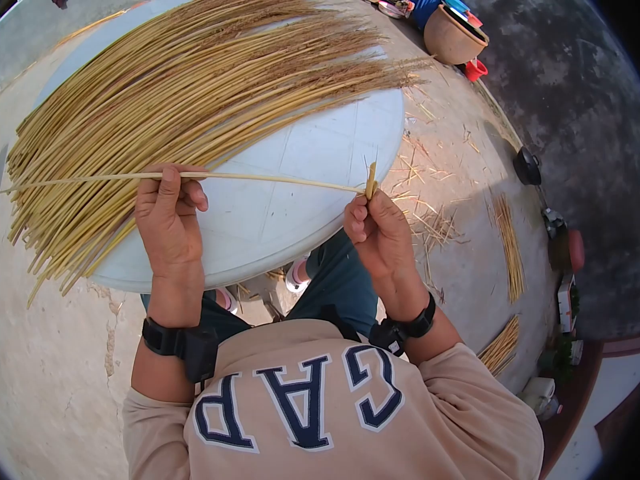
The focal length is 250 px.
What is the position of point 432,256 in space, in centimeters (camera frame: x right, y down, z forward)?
(60.7, 8.7, 123.1)

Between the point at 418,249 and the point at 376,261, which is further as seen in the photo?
the point at 418,249

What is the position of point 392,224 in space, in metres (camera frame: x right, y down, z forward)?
(0.082, -0.018, 0.269)

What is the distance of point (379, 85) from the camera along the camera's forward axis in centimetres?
40.5

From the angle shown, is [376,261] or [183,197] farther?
[376,261]

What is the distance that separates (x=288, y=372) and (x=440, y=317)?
23.0cm

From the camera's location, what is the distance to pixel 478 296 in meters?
1.252

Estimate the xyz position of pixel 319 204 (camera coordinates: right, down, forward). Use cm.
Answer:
(0.0, -4.7, 32.7)

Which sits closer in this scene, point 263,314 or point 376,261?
point 376,261

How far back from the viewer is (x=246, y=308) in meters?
0.925

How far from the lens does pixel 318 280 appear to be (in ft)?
1.743

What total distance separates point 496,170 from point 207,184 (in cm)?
225.5

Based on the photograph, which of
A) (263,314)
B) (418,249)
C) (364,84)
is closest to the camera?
(364,84)

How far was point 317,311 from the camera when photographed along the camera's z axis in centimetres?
47.4

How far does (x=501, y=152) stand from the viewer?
5.971 feet

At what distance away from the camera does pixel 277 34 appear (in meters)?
0.353

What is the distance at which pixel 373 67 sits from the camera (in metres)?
0.402

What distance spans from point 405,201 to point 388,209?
3.431 feet

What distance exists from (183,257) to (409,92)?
6.251ft

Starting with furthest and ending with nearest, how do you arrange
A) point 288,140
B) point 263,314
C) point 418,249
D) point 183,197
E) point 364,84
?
point 418,249 → point 263,314 → point 364,84 → point 288,140 → point 183,197

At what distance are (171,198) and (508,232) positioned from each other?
2.038 metres

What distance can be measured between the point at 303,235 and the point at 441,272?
3.774ft

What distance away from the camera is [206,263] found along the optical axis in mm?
267
